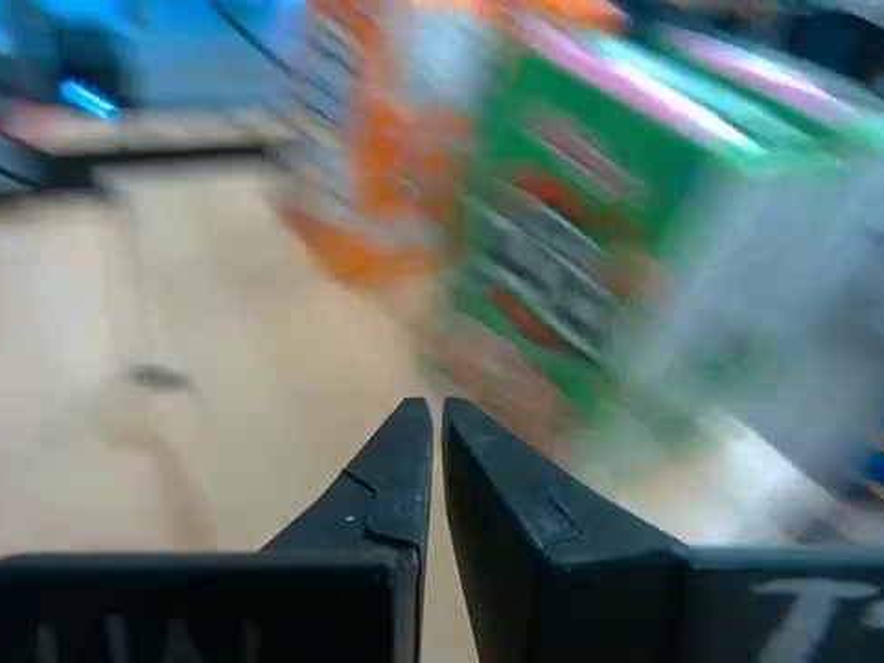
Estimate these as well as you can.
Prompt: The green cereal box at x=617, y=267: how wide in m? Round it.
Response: It's about 0.09 m across.

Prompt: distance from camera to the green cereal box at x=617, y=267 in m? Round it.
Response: Roughly 0.14 m from the viewpoint.

